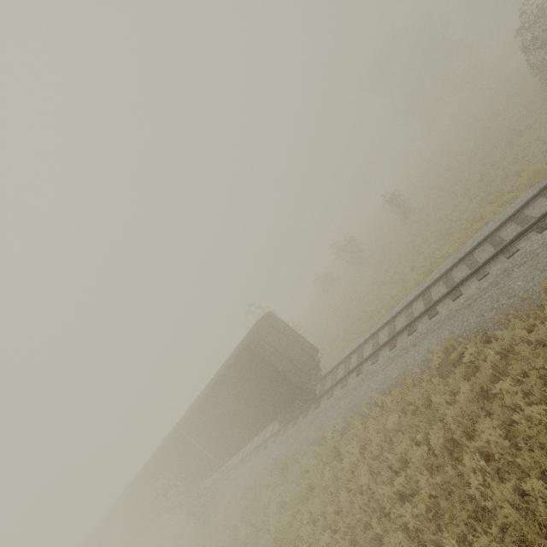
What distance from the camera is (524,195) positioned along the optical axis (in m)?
10.7

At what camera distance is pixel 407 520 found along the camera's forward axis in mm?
6000

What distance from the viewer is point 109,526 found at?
27844 millimetres

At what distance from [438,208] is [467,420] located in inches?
656

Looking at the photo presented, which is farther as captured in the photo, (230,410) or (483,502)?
(230,410)

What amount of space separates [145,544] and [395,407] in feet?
112

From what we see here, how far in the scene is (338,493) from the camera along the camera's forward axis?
907cm

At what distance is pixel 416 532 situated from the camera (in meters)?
6.19

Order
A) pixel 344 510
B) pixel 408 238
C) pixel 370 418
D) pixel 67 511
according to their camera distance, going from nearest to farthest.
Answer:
pixel 344 510, pixel 370 418, pixel 408 238, pixel 67 511

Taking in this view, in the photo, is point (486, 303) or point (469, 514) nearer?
point (469, 514)

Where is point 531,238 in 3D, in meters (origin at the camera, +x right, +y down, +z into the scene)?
(7.93, -1.09, 8.42)

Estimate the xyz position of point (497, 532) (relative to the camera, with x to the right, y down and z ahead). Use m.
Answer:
(4.03, 4.66, 4.92)

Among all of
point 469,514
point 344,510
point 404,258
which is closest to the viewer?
point 469,514

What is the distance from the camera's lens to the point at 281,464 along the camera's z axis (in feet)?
43.8

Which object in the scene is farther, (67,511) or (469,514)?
(67,511)

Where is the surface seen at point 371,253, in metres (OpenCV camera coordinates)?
(10.50, -2.15, 29.34)

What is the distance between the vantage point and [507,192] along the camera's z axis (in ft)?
42.1

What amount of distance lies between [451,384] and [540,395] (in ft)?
7.07

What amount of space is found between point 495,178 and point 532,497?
15666 millimetres
